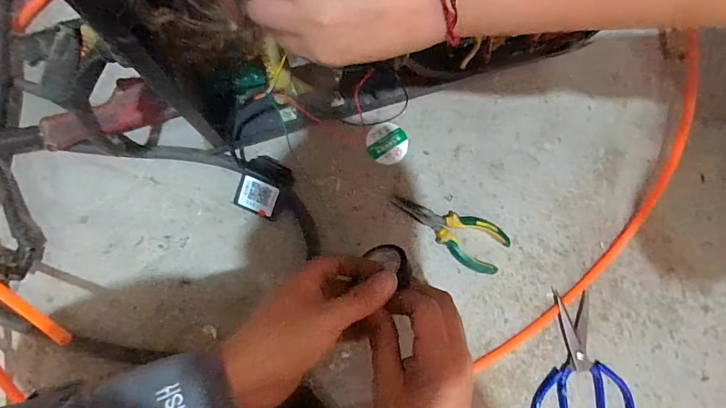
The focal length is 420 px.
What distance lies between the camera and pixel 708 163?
0.580 m

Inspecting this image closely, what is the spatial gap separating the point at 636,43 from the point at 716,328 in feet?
1.341

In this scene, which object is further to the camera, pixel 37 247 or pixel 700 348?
pixel 700 348

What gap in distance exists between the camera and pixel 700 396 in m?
0.560

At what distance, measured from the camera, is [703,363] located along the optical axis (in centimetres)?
56.5

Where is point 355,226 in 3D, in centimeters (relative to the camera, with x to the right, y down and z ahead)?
(-0.9, 2.7, 51.6)

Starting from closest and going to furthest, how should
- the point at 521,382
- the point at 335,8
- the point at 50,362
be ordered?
the point at 335,8, the point at 50,362, the point at 521,382

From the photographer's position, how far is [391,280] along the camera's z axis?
335 millimetres

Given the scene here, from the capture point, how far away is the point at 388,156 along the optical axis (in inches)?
20.85

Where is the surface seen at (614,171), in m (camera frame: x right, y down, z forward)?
(0.337, -0.043, 0.557)

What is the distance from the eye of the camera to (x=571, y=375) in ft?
1.748

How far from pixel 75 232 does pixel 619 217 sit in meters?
0.679

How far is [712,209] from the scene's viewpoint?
0.570 metres

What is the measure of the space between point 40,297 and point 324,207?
0.332 meters

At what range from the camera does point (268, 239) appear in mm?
502

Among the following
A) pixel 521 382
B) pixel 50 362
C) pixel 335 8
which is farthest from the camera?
pixel 521 382

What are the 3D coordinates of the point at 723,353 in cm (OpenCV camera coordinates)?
(49.5, 20.5, 57.0)

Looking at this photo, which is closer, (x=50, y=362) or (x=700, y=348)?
(x=50, y=362)

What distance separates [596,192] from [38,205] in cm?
68.4

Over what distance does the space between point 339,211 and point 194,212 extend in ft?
0.565

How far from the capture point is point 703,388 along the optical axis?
1.844ft

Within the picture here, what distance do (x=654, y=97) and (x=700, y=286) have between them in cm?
26.6

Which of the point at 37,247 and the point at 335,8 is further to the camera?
the point at 37,247
